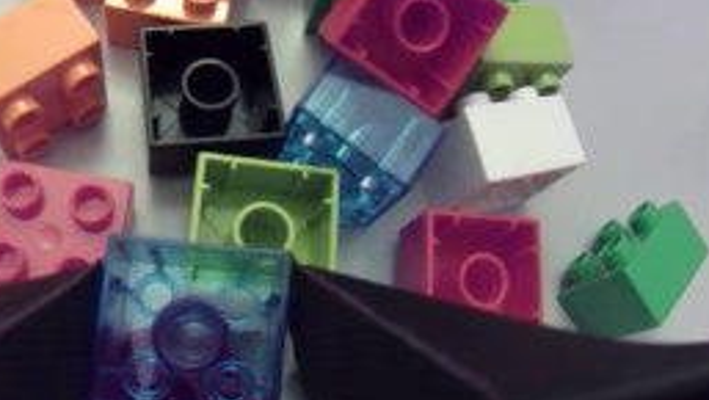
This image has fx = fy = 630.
Compare the depth of the spot at pixel (202, 230) and the translucent blue brick at (197, 326); which is closer to the camera?
Closer: the translucent blue brick at (197, 326)
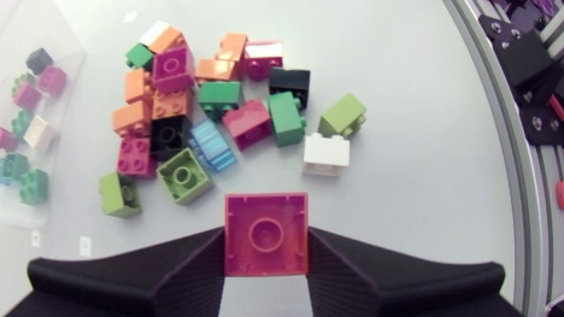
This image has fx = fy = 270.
Compare the depth of the red brick at (266, 235) and the spot at pixel (395, 187); which is closer to the camera?
Closer: the red brick at (266, 235)
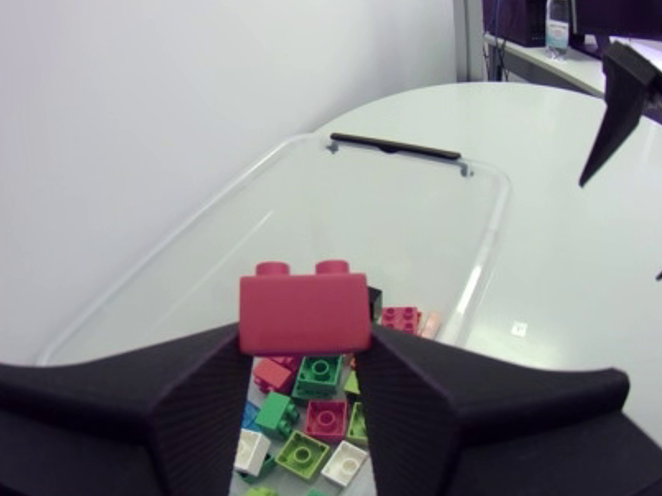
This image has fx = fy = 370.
Compare the depth of the red brick at (306, 306) and the spot at pixel (611, 112); which is closer to the camera?
Closer: the red brick at (306, 306)
